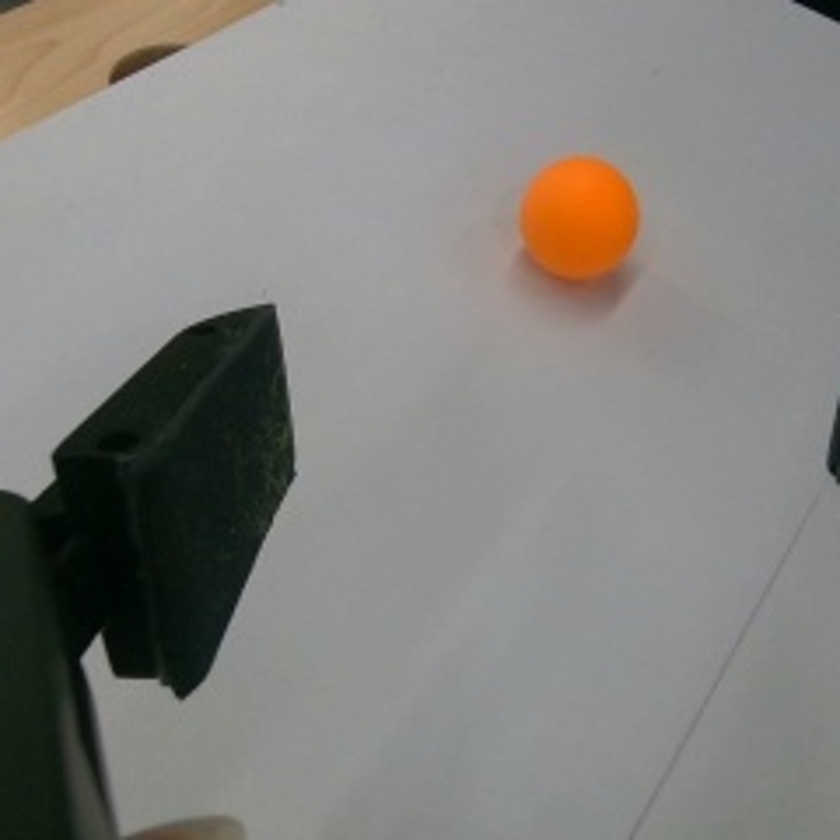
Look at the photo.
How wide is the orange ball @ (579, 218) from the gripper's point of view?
3.9 centimetres
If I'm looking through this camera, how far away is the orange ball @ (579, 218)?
24.0 centimetres
